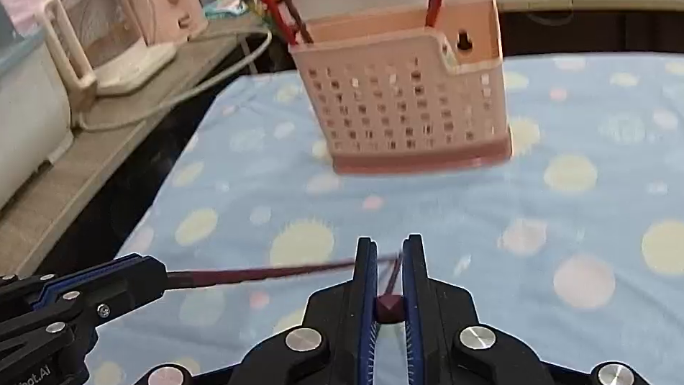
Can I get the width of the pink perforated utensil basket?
~0.181 m
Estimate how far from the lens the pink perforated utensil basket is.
~0.397 m
